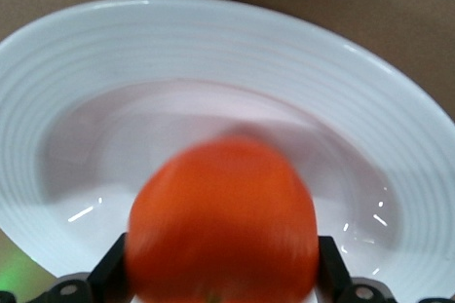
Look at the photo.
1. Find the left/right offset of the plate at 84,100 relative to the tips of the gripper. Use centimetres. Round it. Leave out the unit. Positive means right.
-5
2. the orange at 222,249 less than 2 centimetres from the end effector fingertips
nope
